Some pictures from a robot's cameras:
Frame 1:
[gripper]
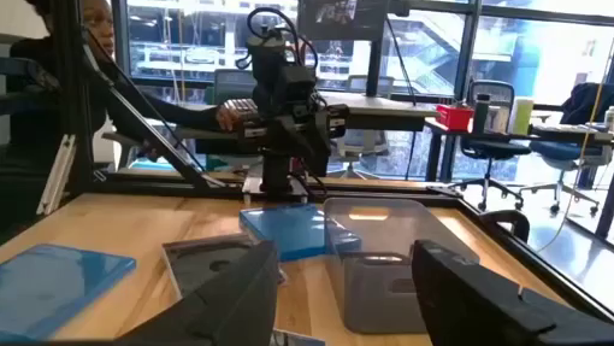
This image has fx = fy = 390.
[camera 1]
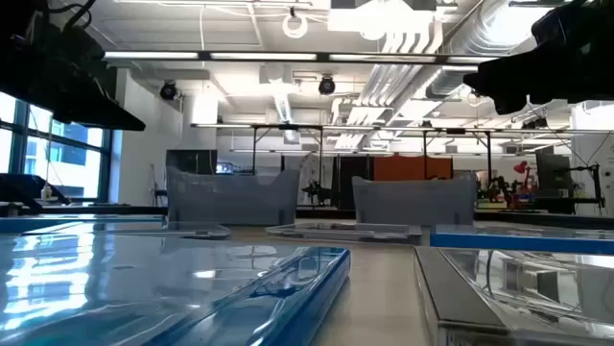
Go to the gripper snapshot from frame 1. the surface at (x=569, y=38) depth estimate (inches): 121.4
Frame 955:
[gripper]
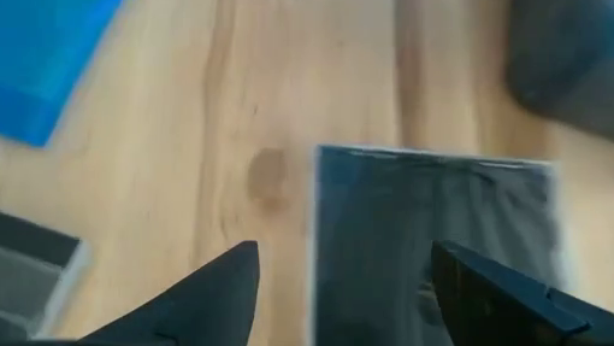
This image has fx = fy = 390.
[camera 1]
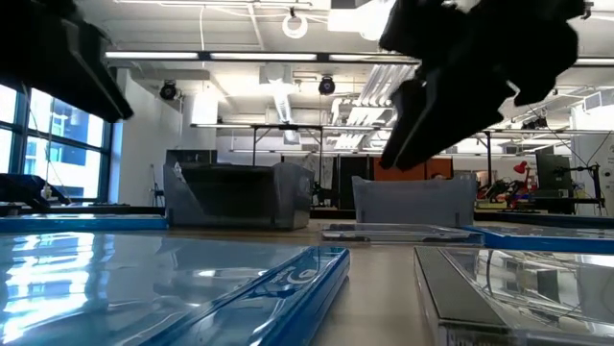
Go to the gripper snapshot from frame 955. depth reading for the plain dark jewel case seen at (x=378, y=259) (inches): 6.7
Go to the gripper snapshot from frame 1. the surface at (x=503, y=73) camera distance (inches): 124.4
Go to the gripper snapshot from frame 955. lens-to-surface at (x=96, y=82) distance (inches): 7.3
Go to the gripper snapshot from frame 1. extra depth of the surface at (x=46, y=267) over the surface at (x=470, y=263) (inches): 14.3
